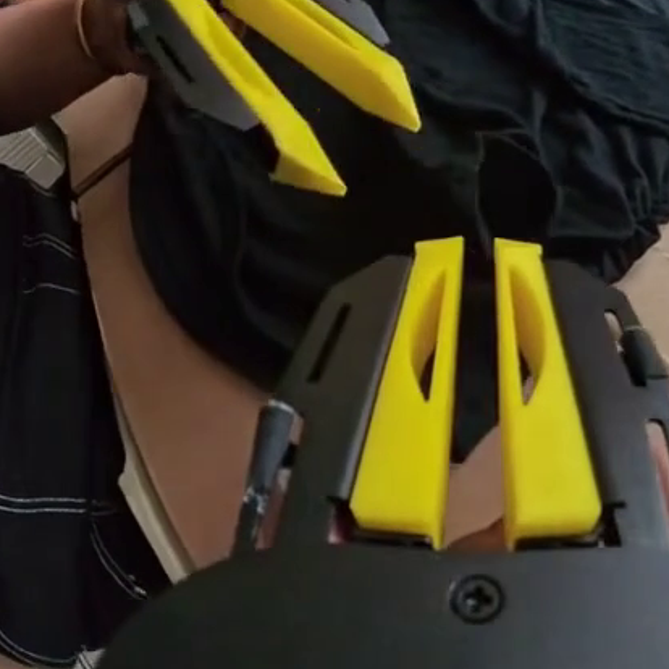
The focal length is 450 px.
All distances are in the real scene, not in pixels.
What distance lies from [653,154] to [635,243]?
0.293 ft

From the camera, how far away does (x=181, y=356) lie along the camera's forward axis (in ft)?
1.058

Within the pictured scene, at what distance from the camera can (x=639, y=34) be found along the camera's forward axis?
0.974 feet

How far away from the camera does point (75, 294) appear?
1.292ft

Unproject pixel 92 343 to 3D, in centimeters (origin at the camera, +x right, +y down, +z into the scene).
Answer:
(-21.2, 1.5, 38.4)

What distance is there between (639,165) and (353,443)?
1.001 feet

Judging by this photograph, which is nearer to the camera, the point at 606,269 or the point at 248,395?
the point at 606,269

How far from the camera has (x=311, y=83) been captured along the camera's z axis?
36.1cm

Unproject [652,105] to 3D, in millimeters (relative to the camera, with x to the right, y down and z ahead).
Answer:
(247, -180, 267)

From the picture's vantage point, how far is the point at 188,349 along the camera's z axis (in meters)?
0.323

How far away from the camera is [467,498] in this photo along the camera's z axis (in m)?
0.238

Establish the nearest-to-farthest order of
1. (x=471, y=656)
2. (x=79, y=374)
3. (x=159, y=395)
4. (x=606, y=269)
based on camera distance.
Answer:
(x=471, y=656) < (x=606, y=269) < (x=159, y=395) < (x=79, y=374)

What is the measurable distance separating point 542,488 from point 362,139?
30.9 centimetres

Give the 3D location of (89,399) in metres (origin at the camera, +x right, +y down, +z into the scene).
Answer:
(-0.207, 0.059, 0.367)

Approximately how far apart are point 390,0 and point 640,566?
493mm

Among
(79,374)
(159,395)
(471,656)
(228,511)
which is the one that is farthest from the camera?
(79,374)

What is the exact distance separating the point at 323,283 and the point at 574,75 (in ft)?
0.859

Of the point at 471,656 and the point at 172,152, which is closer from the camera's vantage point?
the point at 471,656

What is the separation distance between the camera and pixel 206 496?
0.939 feet

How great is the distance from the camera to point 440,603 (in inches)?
1.96

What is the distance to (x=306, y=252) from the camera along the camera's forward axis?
310mm

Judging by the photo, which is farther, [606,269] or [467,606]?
[606,269]

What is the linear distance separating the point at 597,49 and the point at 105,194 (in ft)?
1.579
